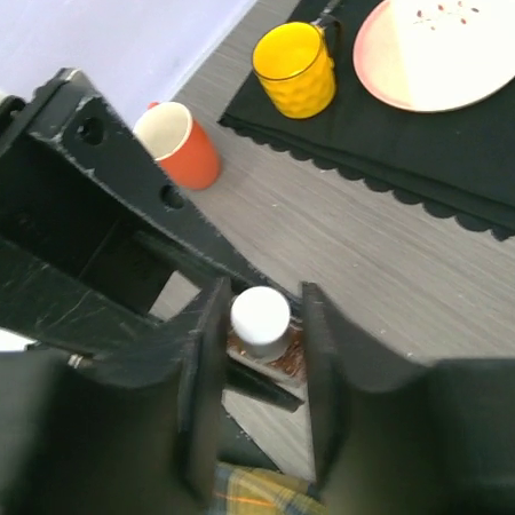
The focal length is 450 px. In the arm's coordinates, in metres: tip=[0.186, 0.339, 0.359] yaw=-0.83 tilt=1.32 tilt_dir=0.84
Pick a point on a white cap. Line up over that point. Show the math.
White cap: pixel (260, 311)
Going straight down, the gripper lands at: (395, 394)
Offset right in the image ~ 0.011 m (measured parallel to the ground, though from here the point appears left of the landing spot)
Offset up in the image ~ -0.014 m (measured parallel to the ground, though from here the point appears above the landing spot)
Image right, in the arm's axes = (cos(yaw), sin(yaw)) = (cos(-0.83), sin(-0.83)) = (0.675, -0.738)
Image up, in the arm's axes = (-sin(yaw), cos(yaw)) = (0.738, 0.675)
Move = offset right * image right + offset up * image up = 0.011 * (0.675, -0.738) + (-0.014) * (0.738, 0.675) = (-0.003, -0.018) m
New position = tip + move = (0.186, 0.339) + (-0.003, -0.018) = (0.183, 0.321) m
Distance to move = sqrt((-0.003)**2 + (-0.018)**2) = 0.018 m
Lined up before moving (within 0.02 m)? 0.018 < 0.02, so yes
